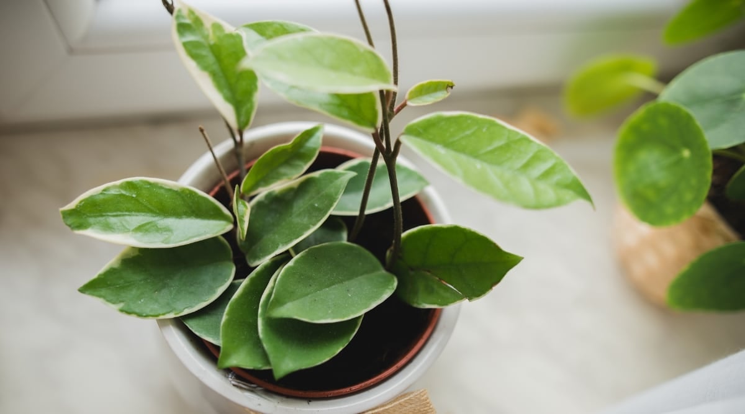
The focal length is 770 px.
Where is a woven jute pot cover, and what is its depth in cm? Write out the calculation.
Location: (665, 248)
Opposite edges: (621, 263), (731, 227)
Size in pixels = sqrt((731 - 621)^2 + (263 - 227)^2) = 116 px
Real size: about 7.4 cm
Distance from the camera = focal length * real size / size in pixels = 770 * 7.4 / 116 = 49.1 cm
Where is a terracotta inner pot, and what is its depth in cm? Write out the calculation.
Location: (377, 325)
Opposite edges: (343, 395), (357, 156)
Size in pixels = sqrt((357 - 343)^2 + (395 - 156)^2) = 239 px
Real size: about 11.1 cm
Distance from the camera = focal length * real size / size in pixels = 770 * 11.1 / 239 = 35.8 cm
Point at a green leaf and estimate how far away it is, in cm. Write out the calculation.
Location: (495, 159)
Opposite edges: (408, 124), (591, 200)
Size in pixels = sqrt((591 - 408)^2 + (200 - 124)^2) = 198 px
Real size: about 7.4 cm
Distance from the camera = focal length * real size / size in pixels = 770 * 7.4 / 198 = 28.8 cm
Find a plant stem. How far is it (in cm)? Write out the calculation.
Location: (217, 163)
Opposite edges: (200, 125), (231, 200)
Size in pixels = sqrt((231 - 200)^2 + (200 - 125)^2) = 81 px
Real size: about 3.7 cm
Distance from the camera = focal length * real size / size in pixels = 770 * 3.7 / 81 = 35.2 cm
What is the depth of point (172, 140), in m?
0.514
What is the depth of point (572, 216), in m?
0.548
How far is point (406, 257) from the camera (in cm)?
34.2
